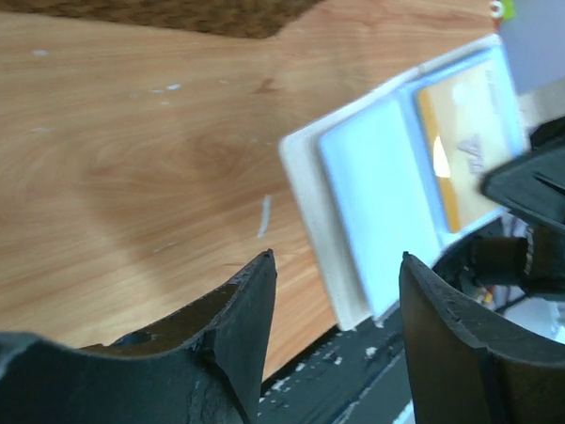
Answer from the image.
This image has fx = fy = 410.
The tan-gold credit card located at (458,102) is, relative to the gripper in this image, on the right.
The tan-gold credit card located at (458,102) reaches the woven basket located at (233,10) after moving, by the camera's directions, 12.9 cm to the left, 6.9 cm up and 4.1 cm forward.
